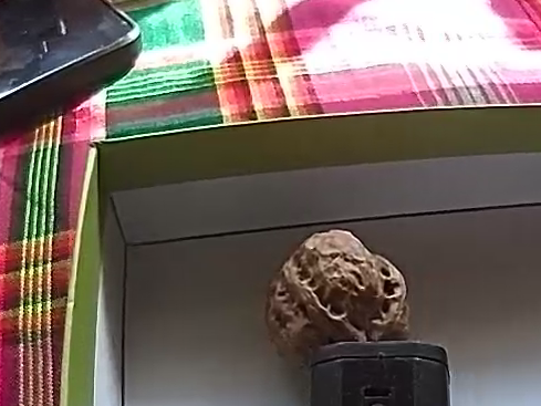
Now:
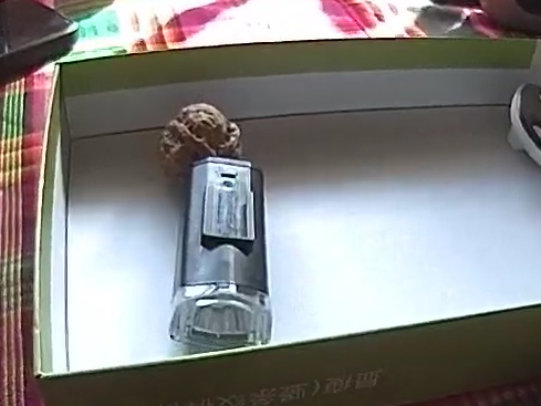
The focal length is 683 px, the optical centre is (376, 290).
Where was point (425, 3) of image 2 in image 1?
out of view
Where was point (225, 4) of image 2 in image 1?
out of view
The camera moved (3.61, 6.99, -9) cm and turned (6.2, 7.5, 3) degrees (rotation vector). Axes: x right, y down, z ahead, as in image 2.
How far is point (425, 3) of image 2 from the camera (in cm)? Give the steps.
Same point in image 1: out of view, so can't triangulate
Depth by eye ≈ 38.3 cm
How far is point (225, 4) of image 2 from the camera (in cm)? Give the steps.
Same point in image 1: out of view, so can't triangulate
Depth by eye ≈ 34.8 cm
